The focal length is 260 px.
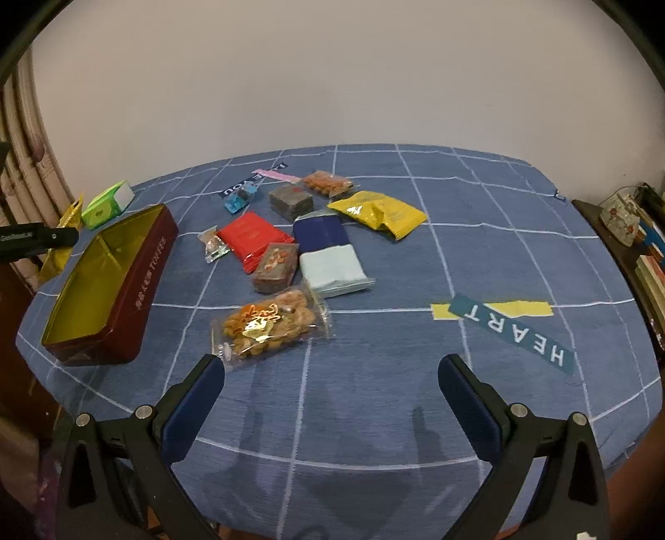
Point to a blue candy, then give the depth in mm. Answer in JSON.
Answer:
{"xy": [236, 202], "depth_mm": 344}

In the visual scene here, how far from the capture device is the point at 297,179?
1.282 feet

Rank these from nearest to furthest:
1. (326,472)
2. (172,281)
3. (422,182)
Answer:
(326,472), (172,281), (422,182)

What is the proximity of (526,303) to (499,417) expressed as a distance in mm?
197

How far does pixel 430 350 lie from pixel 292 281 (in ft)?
0.458

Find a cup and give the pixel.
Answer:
(619, 216)

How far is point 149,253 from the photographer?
0.255 m

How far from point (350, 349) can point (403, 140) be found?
470mm

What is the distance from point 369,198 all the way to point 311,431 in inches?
10.24

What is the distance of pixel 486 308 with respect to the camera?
0.655ft

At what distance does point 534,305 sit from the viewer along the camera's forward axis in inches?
7.57

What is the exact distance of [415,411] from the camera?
15.2cm

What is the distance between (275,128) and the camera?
475mm

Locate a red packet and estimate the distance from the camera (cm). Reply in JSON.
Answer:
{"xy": [253, 236], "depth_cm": 27.4}

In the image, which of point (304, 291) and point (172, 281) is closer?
point (304, 291)

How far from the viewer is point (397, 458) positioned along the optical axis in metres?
0.132

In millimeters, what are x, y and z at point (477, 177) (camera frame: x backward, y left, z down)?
(-361, -250, -180)

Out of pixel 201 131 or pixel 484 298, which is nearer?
pixel 484 298

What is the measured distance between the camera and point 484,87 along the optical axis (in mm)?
340

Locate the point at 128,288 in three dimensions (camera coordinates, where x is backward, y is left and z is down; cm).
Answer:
(-20.5, 21.1, 0.6)

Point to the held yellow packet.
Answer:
(55, 261)
